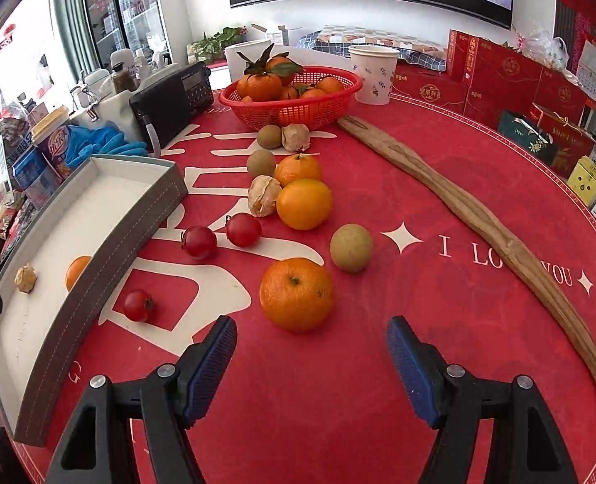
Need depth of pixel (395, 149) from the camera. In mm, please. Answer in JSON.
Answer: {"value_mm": 221}
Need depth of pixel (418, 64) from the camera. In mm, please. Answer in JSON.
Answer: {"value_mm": 1041}
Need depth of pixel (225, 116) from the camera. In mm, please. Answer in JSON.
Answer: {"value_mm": 336}
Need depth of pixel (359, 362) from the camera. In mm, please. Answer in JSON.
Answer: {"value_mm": 118}
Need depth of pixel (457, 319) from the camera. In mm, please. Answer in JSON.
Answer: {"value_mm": 124}
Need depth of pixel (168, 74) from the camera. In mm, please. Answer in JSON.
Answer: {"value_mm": 285}
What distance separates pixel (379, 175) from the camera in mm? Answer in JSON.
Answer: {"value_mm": 210}
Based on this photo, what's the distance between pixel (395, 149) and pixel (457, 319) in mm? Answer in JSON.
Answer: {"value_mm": 166}
